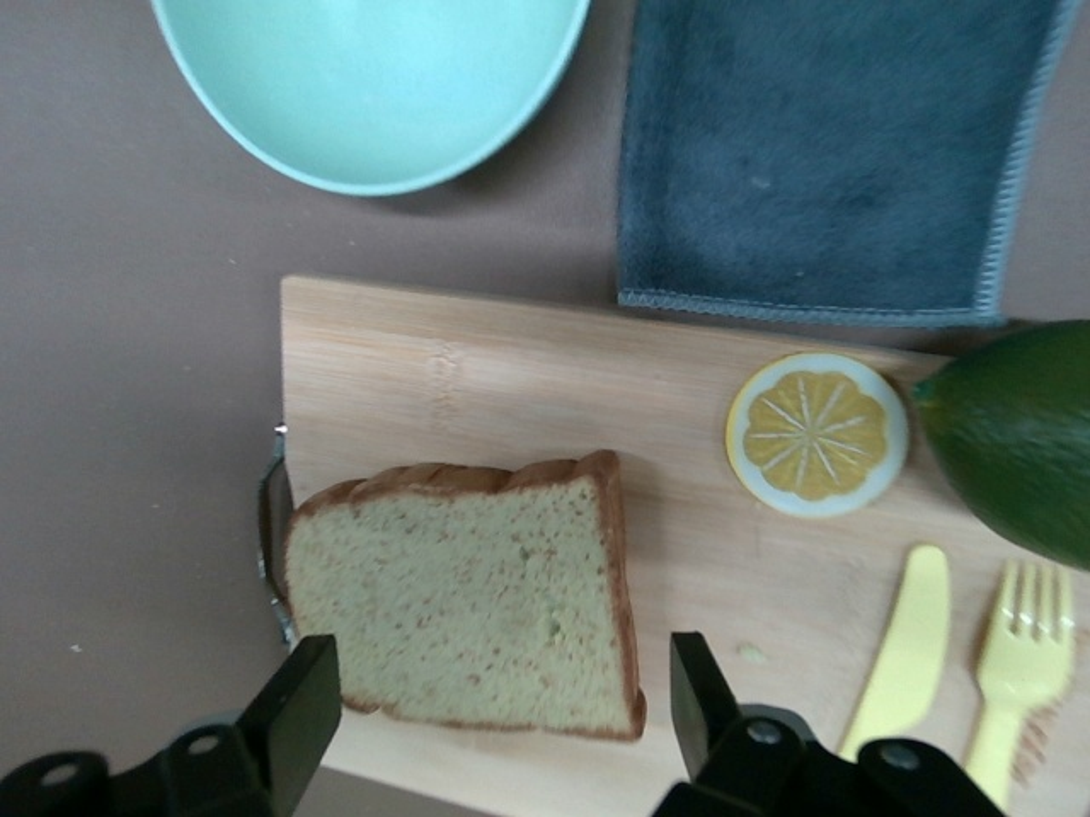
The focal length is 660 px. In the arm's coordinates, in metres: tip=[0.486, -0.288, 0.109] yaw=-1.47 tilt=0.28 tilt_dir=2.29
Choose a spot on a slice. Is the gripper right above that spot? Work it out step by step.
Slice: pixel (462, 596)
Going straight down, the gripper lands at: (565, 519)
Offset right in the image ≈ -0.041 m
Offset up in the image ≈ -0.037 m
Image right, in the arm's axes = (cos(yaw), sin(yaw)) = (cos(-1.47), sin(-1.47)) = (0.101, -0.995)
Image up, in the arm's axes = (-sin(yaw), cos(yaw)) = (0.995, 0.101)
Move = offset right × image right + offset up × image up = -0.041 × (0.101, -0.995) + (-0.037) × (0.995, 0.101) = (-0.041, 0.037) m
Goal = tip + move = (0.486, -0.288) + (-0.041, 0.037) = (0.445, -0.251) m
Distance to move = √((-0.041)² + 0.037²) = 0.055 m
Lined up (within 0.02 m)? 0.055 ≥ 0.02, so no
